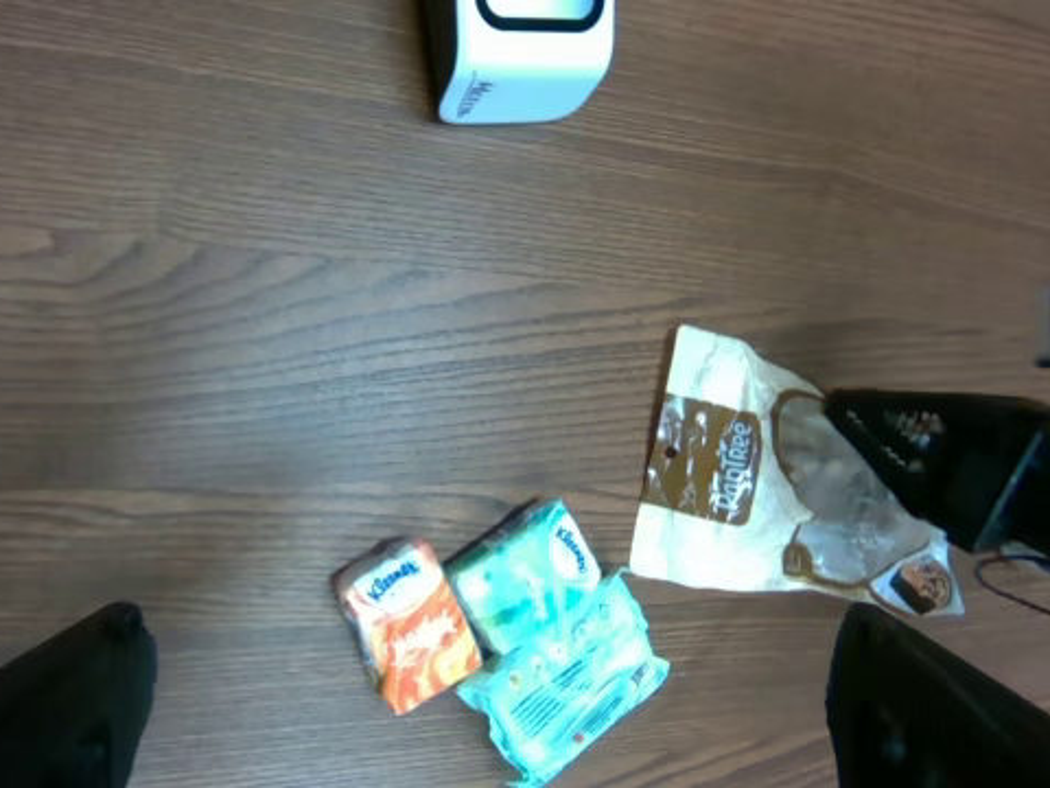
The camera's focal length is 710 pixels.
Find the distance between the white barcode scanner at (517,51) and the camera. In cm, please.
36.1 centimeters
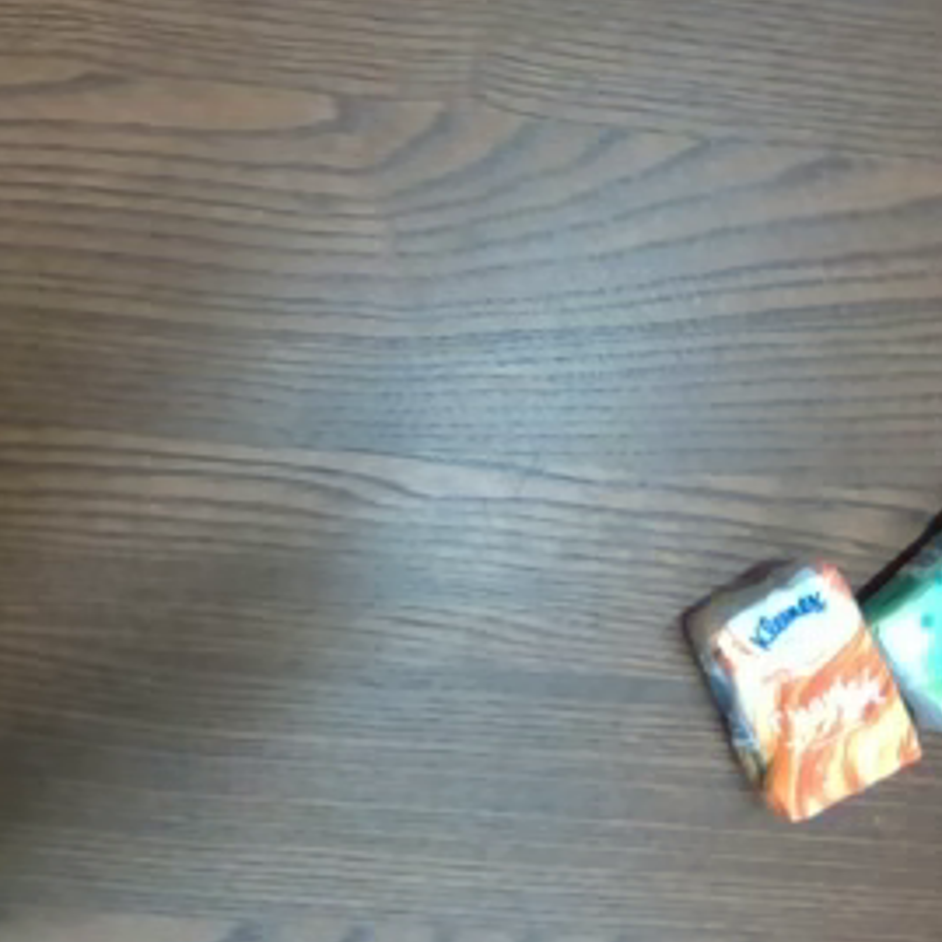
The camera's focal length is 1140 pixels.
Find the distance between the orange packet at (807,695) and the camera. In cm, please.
37.6 centimeters
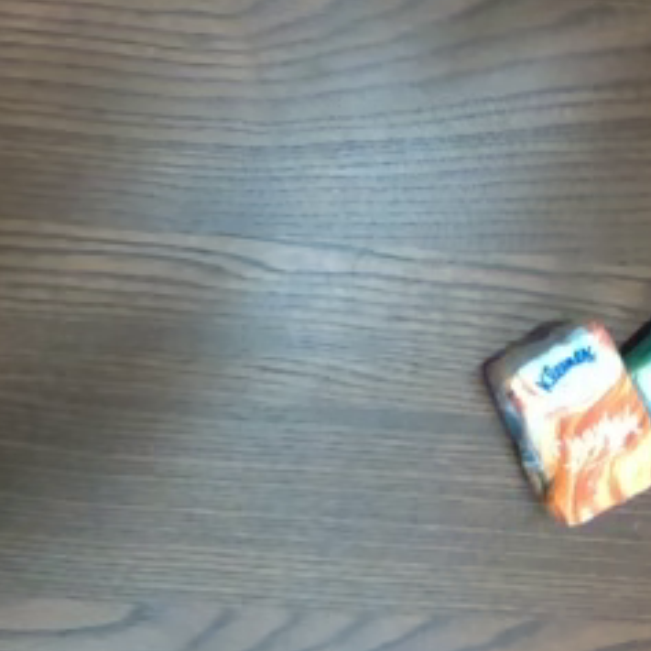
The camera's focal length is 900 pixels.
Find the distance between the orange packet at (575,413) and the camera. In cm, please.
37.6 centimeters
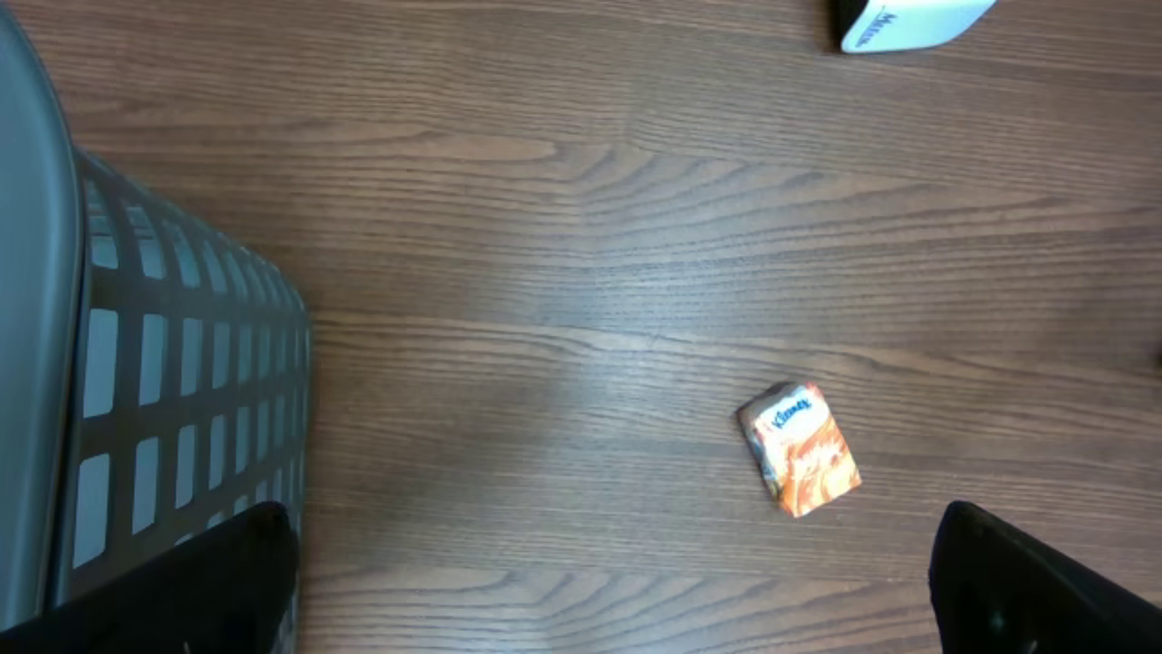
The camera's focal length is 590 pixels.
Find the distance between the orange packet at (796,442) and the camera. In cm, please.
37.5 centimeters
